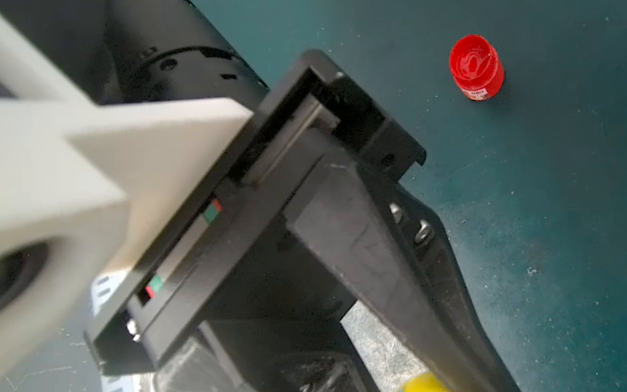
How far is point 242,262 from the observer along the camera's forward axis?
0.119m

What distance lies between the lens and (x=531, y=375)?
260 millimetres

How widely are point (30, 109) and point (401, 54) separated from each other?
0.320 metres

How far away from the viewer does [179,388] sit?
0.123 metres

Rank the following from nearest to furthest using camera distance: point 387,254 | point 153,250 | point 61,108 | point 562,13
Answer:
point 61,108, point 387,254, point 153,250, point 562,13

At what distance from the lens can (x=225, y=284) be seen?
12.0cm

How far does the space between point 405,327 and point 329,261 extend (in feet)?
0.077

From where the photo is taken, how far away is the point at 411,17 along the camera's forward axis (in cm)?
36.1

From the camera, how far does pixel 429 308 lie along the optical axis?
0.098 meters

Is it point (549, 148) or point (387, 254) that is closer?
point (387, 254)

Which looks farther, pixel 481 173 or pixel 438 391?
pixel 481 173

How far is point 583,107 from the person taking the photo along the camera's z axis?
0.888 ft

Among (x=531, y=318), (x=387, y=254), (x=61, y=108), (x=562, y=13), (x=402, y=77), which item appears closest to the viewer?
(x=61, y=108)

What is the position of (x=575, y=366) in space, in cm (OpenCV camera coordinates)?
(16.3, 9.9, 24.6)

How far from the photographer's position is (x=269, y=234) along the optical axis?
0.118 m

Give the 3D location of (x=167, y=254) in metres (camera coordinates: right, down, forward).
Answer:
(-0.035, 0.014, 0.128)

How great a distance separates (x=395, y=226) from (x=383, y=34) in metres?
0.294

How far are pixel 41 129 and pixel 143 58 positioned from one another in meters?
0.094

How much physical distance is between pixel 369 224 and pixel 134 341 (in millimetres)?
73

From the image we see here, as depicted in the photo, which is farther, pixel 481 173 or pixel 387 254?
pixel 481 173

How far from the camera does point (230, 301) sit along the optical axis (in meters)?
0.124

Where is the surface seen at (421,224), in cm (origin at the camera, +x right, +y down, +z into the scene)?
(3.4, 0.8, 13.6)

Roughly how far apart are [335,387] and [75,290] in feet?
0.285
